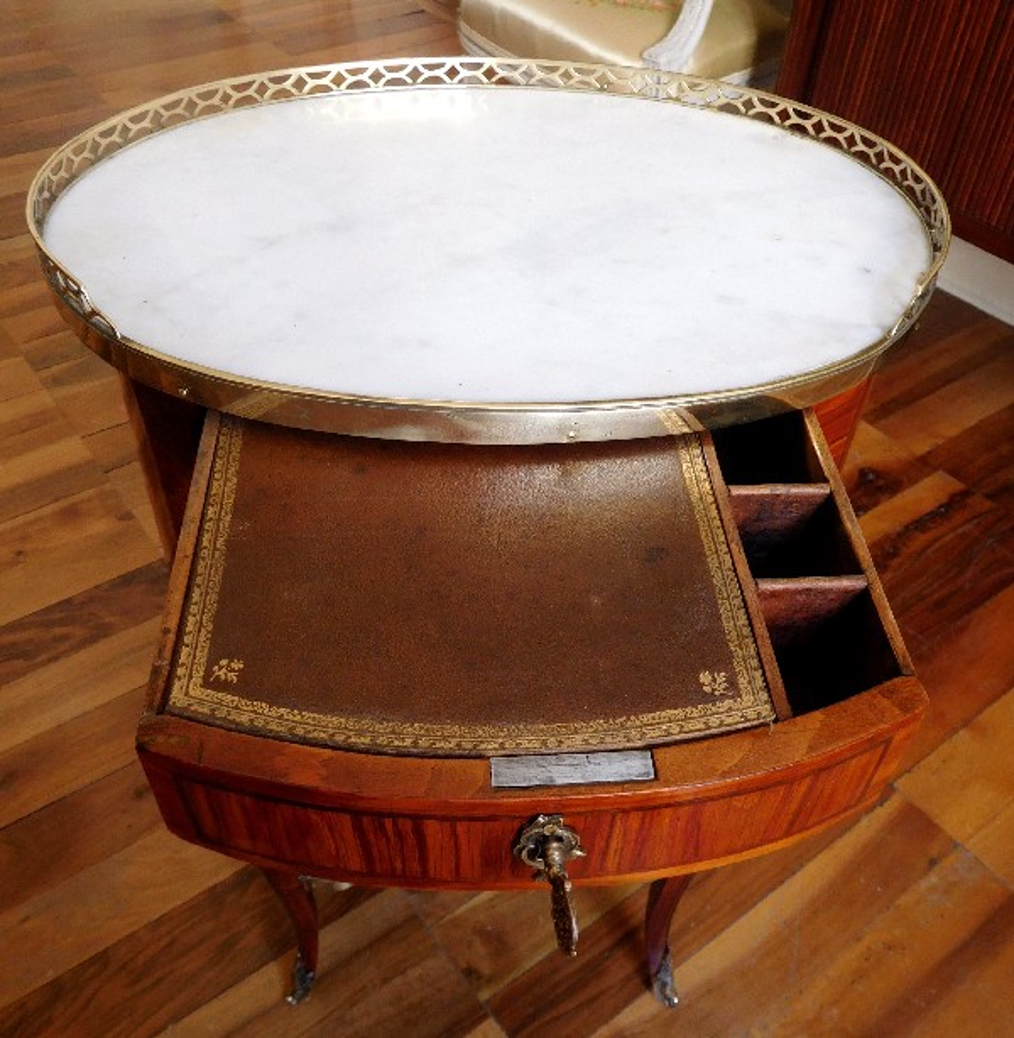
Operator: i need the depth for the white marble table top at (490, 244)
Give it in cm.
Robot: ~89.1 centimetres
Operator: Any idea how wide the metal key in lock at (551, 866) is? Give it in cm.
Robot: ~2.2 centimetres
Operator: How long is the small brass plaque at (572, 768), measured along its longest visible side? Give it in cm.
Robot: ~6.9 centimetres
